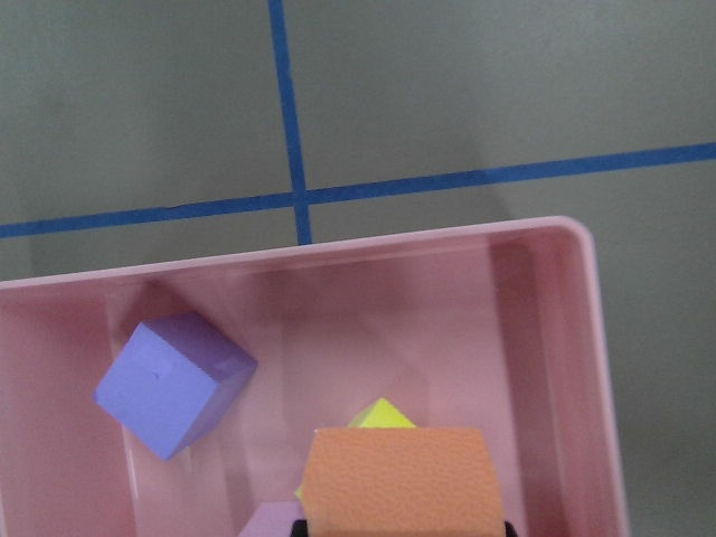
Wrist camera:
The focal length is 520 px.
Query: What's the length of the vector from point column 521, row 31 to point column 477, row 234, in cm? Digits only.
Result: 16.6
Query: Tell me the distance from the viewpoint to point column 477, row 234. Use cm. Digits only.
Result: 23.0
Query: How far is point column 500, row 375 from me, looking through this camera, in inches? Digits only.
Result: 13.0
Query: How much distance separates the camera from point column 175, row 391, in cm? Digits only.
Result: 30.7
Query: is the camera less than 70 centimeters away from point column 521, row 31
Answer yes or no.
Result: yes
